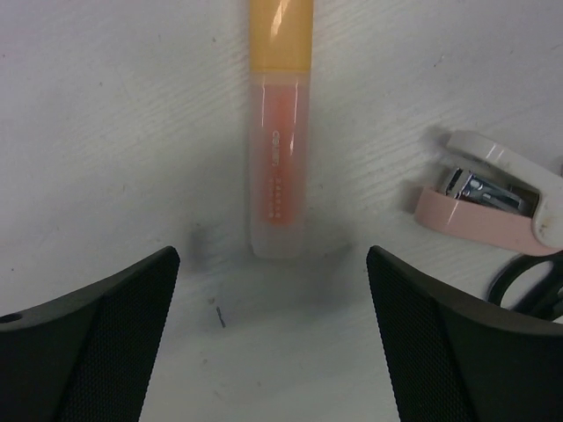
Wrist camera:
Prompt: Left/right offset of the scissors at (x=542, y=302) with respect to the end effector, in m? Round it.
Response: right by 0.14

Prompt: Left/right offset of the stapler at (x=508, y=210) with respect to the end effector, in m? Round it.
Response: right by 0.10

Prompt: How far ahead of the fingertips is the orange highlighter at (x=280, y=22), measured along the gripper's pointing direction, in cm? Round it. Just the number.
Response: 5

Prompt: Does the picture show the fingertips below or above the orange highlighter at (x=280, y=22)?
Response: below

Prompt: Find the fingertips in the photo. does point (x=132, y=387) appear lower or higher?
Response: lower

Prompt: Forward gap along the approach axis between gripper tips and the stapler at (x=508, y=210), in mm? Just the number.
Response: 12

